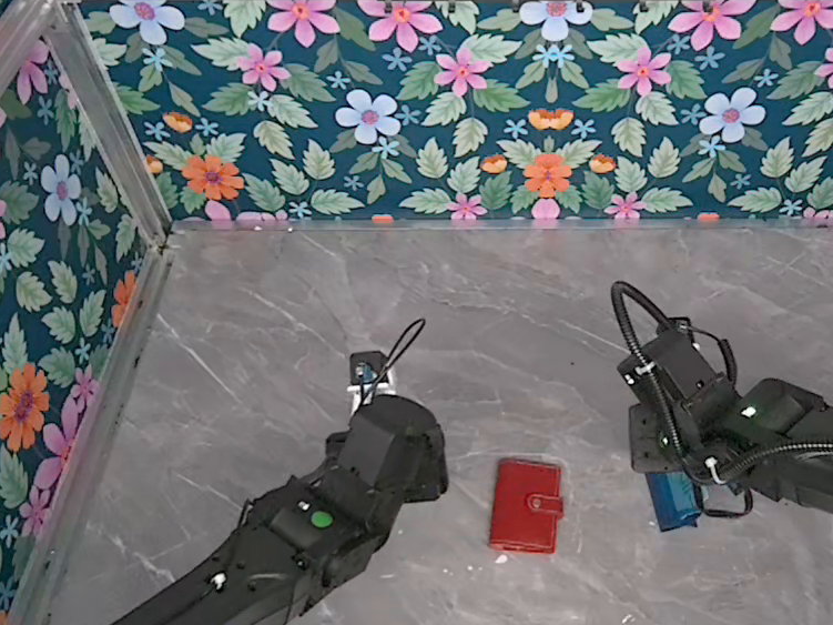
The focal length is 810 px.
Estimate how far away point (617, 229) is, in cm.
125.0
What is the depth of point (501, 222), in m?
1.262
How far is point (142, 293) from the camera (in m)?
1.223
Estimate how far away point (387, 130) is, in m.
1.141
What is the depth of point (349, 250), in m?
1.204
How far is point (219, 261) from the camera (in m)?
1.207
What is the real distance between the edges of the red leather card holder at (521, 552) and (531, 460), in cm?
10.6
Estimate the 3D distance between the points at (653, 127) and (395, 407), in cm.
64.6
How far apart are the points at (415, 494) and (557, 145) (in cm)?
59.0
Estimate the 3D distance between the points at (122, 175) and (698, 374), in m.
0.903
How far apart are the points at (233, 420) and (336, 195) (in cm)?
38.2
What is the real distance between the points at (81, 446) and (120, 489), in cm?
13.6
